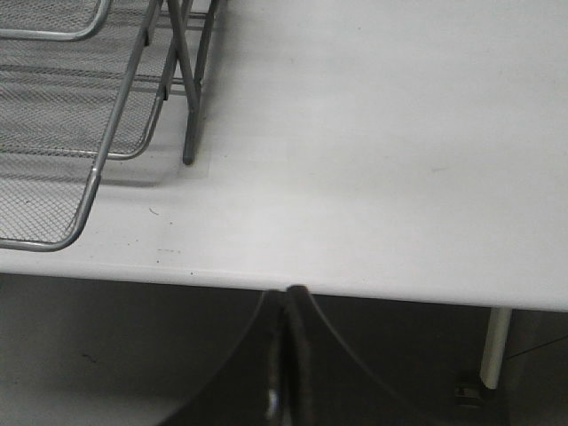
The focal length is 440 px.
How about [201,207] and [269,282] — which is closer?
[269,282]

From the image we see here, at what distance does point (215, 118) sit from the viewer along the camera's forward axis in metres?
0.454

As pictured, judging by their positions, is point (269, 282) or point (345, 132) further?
point (345, 132)

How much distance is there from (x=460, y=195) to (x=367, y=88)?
152mm

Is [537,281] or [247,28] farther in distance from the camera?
[247,28]

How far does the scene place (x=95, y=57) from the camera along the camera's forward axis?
0.478 m

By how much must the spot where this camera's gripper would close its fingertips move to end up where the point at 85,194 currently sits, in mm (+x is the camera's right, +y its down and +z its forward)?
(-127, -37, 163)

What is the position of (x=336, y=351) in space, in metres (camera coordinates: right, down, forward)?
(0.010, 0.027, 0.081)

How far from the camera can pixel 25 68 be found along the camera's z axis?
469 mm

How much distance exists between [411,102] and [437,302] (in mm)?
210

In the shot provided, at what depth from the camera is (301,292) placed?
0.359ft

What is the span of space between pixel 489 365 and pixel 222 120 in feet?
1.991

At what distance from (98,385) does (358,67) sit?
925 mm

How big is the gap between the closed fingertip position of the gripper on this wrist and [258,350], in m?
0.035

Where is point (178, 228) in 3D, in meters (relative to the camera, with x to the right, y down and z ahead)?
(-0.093, 0.023, 0.396)

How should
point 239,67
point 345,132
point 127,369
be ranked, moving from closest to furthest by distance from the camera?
point 345,132, point 239,67, point 127,369

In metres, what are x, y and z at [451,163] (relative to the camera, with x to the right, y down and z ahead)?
(0.165, -0.038, 0.426)

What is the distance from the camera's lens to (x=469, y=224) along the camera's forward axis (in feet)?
1.298

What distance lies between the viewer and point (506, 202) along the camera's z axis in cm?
40.5

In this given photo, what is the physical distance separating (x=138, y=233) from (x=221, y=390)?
345 millimetres

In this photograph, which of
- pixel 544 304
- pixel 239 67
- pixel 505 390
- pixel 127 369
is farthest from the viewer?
pixel 127 369

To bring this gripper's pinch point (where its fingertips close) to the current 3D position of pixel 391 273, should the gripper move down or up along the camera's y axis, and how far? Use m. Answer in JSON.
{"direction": "down", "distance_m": 0.029}

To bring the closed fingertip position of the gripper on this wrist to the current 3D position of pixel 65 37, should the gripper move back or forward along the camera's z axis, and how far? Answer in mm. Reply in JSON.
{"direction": "forward", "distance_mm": 166}

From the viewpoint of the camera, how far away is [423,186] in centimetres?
41.4

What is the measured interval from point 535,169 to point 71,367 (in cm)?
103.0

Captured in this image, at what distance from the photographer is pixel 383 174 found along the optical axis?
421 mm

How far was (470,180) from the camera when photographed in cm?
41.7
